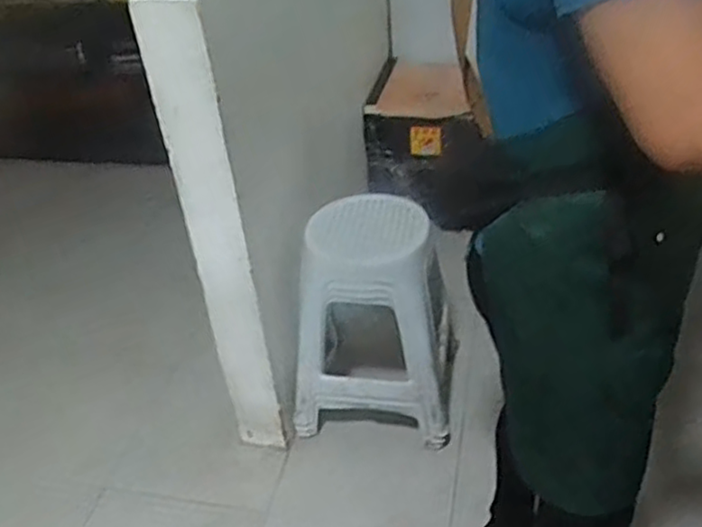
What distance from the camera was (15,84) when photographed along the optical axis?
89.17 inches

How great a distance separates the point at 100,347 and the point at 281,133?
95.1 cm

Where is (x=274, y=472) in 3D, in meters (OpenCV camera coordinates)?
(-0.175, 0.478, 1.626)

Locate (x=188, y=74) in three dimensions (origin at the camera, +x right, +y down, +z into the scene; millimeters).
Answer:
(-269, -312, 1172)

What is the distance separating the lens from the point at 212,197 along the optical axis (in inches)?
51.40

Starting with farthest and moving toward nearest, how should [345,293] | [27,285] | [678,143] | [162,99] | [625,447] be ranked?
1. [27,285]
2. [345,293]
3. [162,99]
4. [625,447]
5. [678,143]

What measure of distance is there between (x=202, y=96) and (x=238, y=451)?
0.897 m

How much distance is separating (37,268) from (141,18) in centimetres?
131.7

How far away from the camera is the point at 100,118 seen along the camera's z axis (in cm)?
234.8

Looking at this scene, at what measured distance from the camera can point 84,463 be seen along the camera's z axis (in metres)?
1.701

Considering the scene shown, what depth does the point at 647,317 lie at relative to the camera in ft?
2.663

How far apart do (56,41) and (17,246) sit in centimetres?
65.5

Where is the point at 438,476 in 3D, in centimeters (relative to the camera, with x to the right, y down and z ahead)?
(19.1, 46.7, 155.6)

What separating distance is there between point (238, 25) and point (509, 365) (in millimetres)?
923

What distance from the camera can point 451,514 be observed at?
1.470 meters

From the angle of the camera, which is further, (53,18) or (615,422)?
(53,18)

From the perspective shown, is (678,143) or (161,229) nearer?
(678,143)

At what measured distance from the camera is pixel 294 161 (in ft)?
5.496

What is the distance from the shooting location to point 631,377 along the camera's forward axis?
821 mm

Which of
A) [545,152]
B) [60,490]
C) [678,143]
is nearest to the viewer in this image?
[678,143]

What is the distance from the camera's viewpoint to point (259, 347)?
4.979ft

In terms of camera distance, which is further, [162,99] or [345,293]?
[345,293]

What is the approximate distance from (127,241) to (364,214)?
1043 mm
